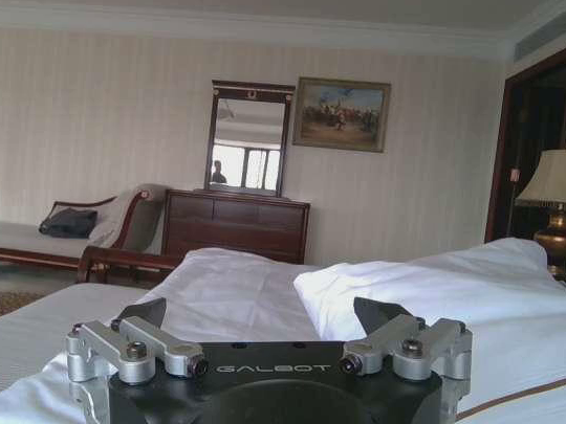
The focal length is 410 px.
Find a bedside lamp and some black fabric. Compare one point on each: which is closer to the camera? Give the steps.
Bedside lamp: pixel (549, 185), depth ≈ 224.3 cm
Black fabric: pixel (70, 222), depth ≈ 335.3 cm
Compare the depths: 224.3 < 335.3
Closer: bedside lamp
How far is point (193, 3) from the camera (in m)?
3.542
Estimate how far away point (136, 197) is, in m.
3.105
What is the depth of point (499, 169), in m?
3.418
